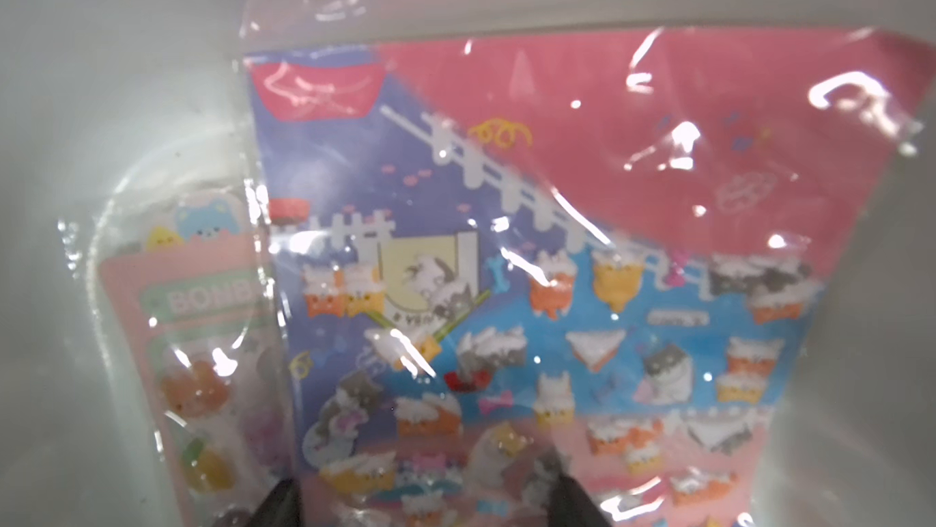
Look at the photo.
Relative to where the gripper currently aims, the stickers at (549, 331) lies 2.5 cm to the right and 3.3 cm up.
